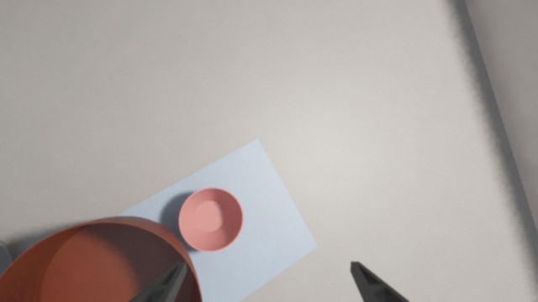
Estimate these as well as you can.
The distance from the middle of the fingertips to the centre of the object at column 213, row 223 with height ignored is 0.7 cm.
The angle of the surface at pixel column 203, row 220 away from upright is 90°.
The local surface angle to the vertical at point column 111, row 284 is 90°.
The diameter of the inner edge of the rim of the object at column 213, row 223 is 8.7 cm.
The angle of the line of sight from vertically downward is 17°.
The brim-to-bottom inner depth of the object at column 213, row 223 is 4.7 cm.
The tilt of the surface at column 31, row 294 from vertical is 4°.
